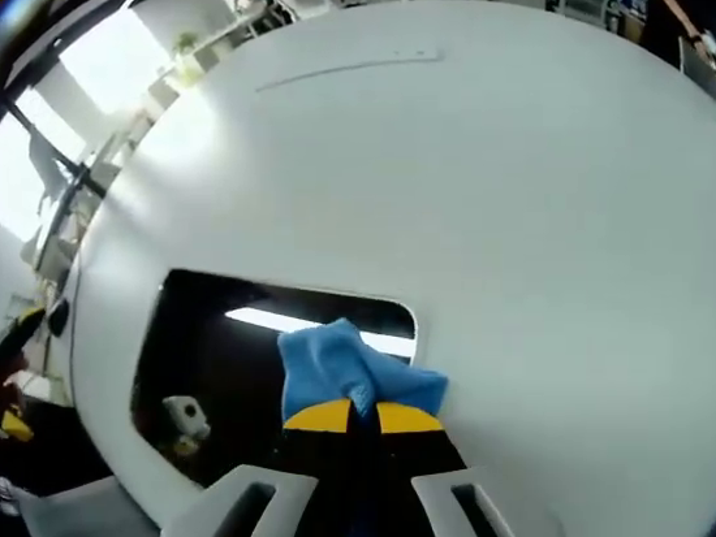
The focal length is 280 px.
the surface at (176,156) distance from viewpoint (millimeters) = 349
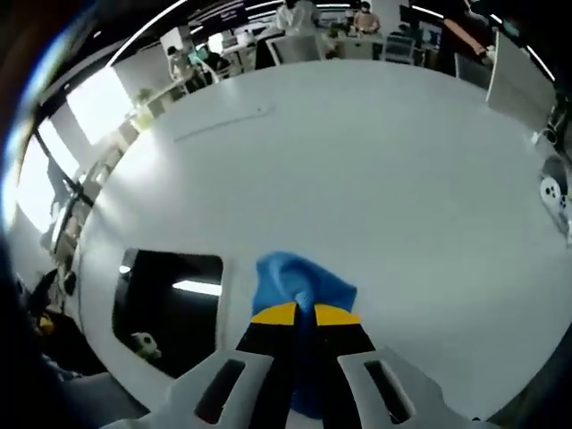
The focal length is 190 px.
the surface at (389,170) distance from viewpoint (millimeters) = 222
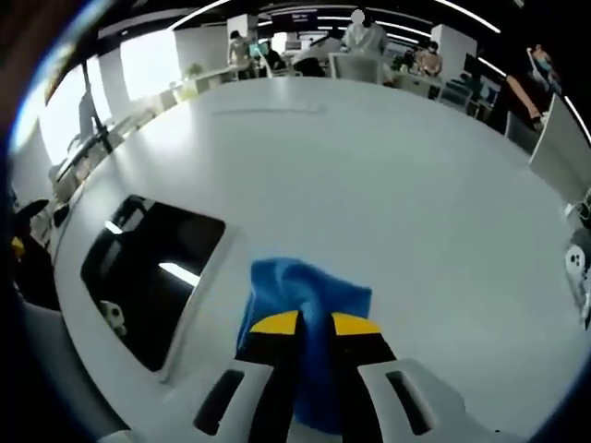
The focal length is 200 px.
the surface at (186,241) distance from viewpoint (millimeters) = 161
